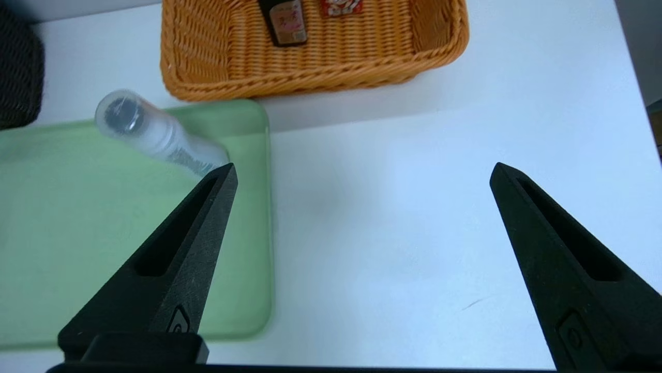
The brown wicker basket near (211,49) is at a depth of 15.4 inches.
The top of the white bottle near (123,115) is 6.0 inches above the tabletop.
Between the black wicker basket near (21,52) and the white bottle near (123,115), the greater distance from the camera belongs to the black wicker basket.
